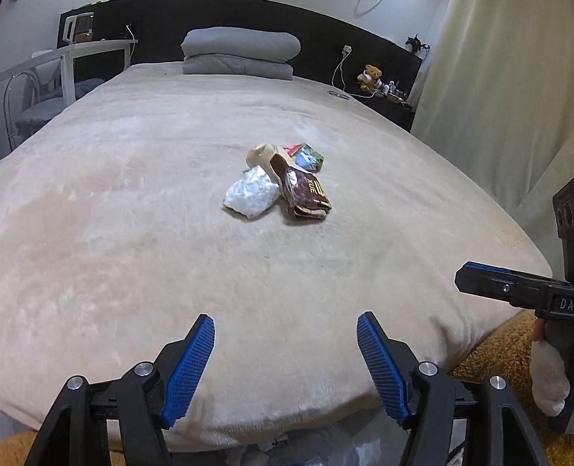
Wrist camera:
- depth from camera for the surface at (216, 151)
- 38.4 centimetres
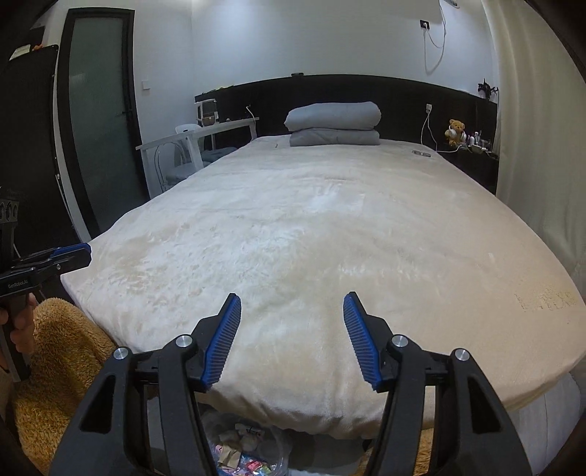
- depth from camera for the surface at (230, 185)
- 78.4 centimetres
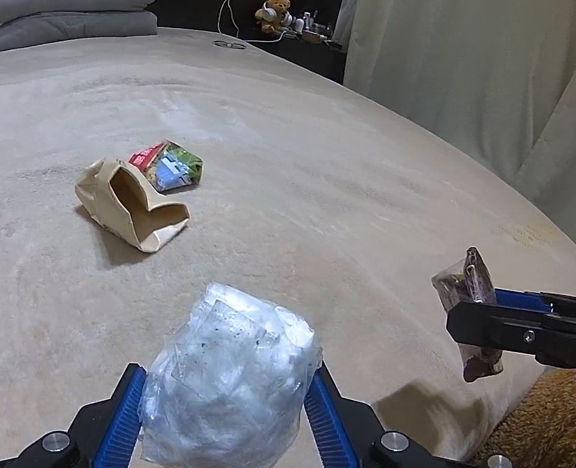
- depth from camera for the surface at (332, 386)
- 10.0 centimetres
